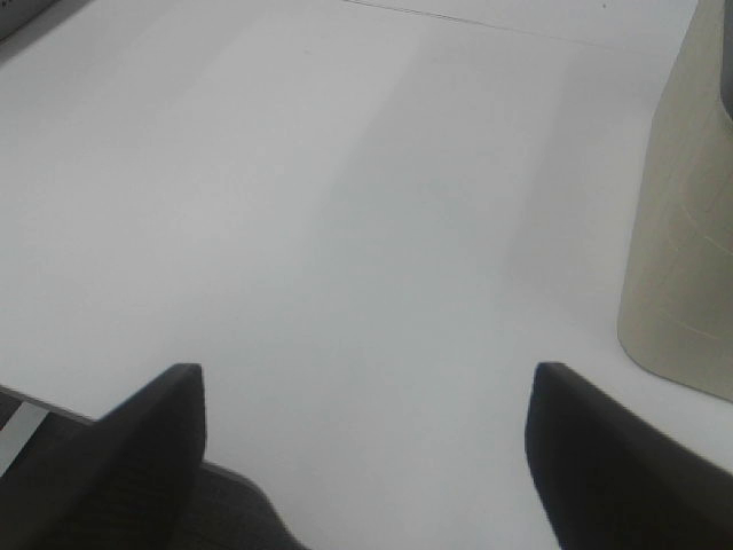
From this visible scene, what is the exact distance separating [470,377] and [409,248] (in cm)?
11.9

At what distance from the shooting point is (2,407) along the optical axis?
0.377 metres

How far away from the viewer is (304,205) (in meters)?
0.487

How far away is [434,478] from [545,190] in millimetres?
272

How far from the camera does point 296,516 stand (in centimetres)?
33.1

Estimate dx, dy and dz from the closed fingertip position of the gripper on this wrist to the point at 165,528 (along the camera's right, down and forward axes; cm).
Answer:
(-3.5, 1.6, -2.1)

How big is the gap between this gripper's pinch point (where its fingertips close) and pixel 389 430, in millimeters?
257

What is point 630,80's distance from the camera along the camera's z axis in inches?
23.90

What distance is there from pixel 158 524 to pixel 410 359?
1.007 ft

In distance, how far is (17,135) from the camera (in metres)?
0.540

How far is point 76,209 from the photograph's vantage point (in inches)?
18.95

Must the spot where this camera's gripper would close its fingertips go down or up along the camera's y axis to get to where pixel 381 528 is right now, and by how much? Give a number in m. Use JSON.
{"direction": "down", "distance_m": 0.124}

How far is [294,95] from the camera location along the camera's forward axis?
58.1 centimetres

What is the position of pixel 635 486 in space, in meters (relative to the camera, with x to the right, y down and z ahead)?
(0.037, 0.032, 0.080)

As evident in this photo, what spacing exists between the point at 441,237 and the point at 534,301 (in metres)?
0.089

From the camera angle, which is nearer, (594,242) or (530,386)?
(530,386)

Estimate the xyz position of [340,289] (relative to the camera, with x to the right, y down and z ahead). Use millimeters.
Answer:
(-20, 26, 432)

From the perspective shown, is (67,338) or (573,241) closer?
(67,338)

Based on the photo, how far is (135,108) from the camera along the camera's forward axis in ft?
1.859

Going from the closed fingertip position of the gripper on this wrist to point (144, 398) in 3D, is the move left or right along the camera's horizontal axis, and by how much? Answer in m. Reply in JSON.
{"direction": "left", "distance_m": 0.038}

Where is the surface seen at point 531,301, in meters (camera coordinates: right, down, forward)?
(0.123, 0.035, 0.427)

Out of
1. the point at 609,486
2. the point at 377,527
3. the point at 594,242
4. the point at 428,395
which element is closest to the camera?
the point at 609,486

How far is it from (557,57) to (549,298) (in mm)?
329

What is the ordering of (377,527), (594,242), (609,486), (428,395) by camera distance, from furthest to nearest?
(594,242) → (428,395) → (377,527) → (609,486)

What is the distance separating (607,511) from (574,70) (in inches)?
23.96

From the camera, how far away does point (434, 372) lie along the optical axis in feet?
1.277
